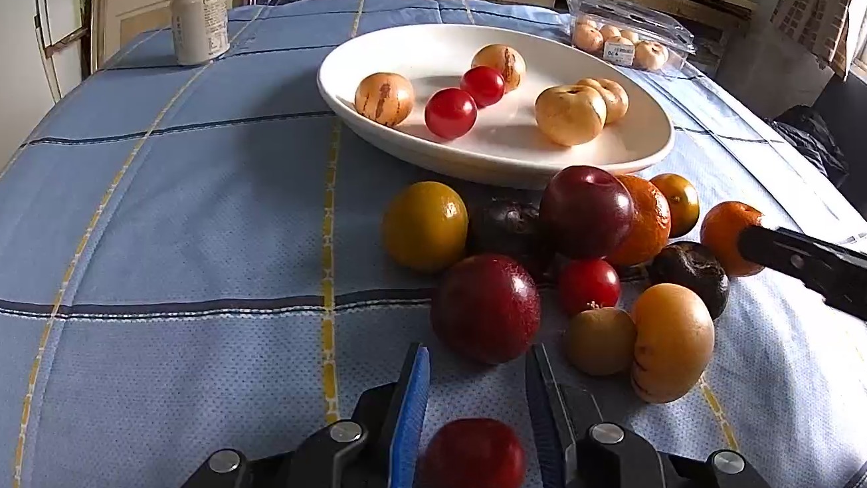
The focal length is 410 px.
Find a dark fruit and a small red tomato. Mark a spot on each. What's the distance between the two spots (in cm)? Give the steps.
Dark fruit: pixel (484, 302), depth ≈ 13.6 cm
Small red tomato: pixel (474, 461), depth ≈ 10.1 cm
Gap in the image plane ≈ 4.0 cm
Depth gap = 13.6 − 10.1 = 3.5 cm
Straight-line distance = √(gap in the image plane² + depth gap²) = √(4.0² + 3.5²) = 5.3 cm
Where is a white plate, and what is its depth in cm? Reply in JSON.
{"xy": [510, 145], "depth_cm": 25.3}
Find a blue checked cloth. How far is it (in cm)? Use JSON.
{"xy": [163, 197], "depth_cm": 18.7}
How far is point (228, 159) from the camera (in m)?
0.218
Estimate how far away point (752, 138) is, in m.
0.390
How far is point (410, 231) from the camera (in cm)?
15.9
